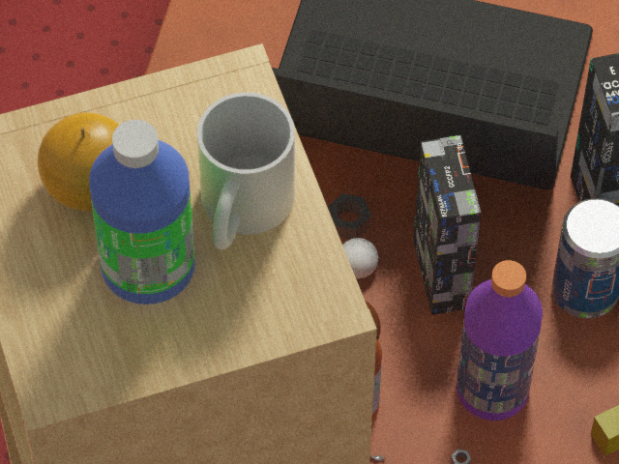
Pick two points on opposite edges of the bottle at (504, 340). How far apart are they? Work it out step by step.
Real size ≈ 6.7 cm
Opposite edges: (462, 335), (536, 344)
Size in pixels = √((536 − 462)² + (344 − 335)²) = 75 px
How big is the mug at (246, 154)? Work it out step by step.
Real size ≈ 10.4 cm
Opposite edges: (246, 93), (246, 234)
Size in pixels = 234 − 93 = 141 px
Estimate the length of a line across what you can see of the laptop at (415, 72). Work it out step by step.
Real size ≈ 30.2 cm
Opposite edges: (287, 44), (573, 108)
Size in pixels = √((573 − 287)² + (108 − 44)²) = 293 px
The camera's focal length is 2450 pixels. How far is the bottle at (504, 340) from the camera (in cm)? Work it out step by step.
Distance from the camera = focal length × real size / size in pixels = 2450 × 6.7 / 75 = 218.9 cm
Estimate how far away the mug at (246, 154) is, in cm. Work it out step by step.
Distance from the camera = focal length × real size / size in pixels = 2450 × 10.4 / 141 = 180.7 cm
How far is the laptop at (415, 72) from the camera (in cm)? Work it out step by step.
Distance from the camera = focal length × real size / size in pixels = 2450 × 30.2 / 293 = 252.5 cm
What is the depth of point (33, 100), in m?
3.551
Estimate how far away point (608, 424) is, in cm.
228.1
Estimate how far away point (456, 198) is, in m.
2.240
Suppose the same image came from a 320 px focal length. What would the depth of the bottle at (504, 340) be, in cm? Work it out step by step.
Distance from the camera = focal length × real size / size in pixels = 320 × 6.7 / 75 = 28.6 cm
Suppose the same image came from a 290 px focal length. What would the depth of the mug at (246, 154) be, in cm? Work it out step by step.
Distance from the camera = focal length × real size / size in pixels = 290 × 10.4 / 141 = 21.4 cm
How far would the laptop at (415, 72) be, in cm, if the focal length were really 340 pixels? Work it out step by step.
Distance from the camera = focal length × real size / size in pixels = 340 × 30.2 / 293 = 35.0 cm
